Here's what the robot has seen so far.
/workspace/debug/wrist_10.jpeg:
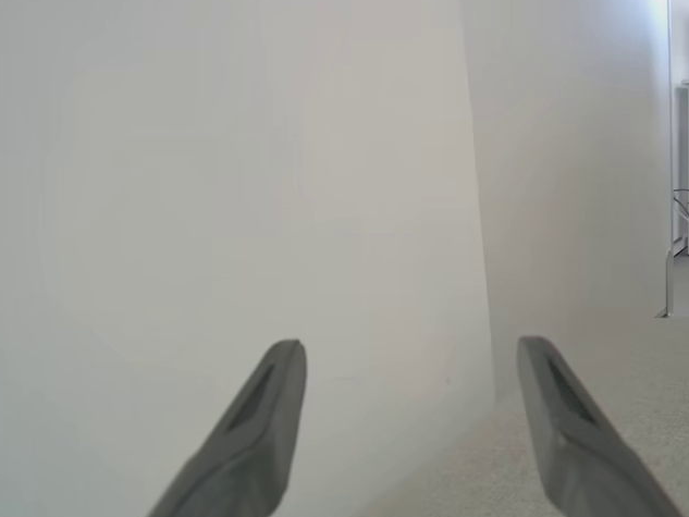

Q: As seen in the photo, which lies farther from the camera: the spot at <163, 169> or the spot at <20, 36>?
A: The spot at <163, 169>
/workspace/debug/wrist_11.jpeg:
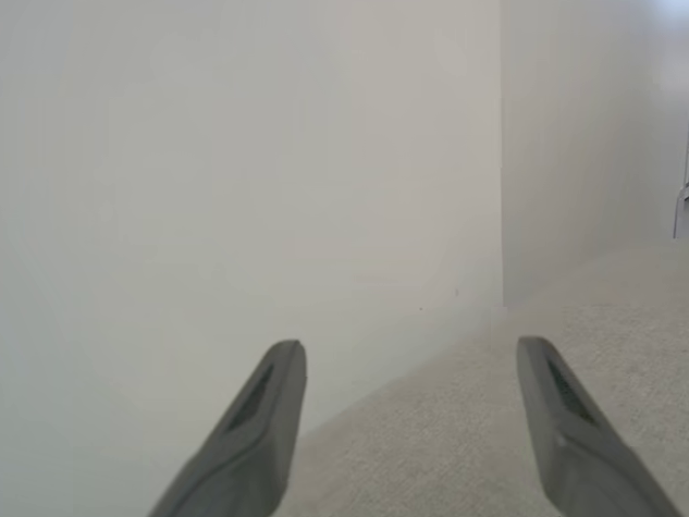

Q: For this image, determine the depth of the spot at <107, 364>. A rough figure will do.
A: 0.34 m
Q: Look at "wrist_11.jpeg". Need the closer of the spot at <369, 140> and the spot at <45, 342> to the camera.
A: The spot at <45, 342>
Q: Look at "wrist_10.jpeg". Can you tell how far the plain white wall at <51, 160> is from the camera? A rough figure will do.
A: 0.32 m
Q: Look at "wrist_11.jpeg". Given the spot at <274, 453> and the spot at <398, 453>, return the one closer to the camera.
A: The spot at <274, 453>
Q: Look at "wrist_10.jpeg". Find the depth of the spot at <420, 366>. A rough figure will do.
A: 0.56 m
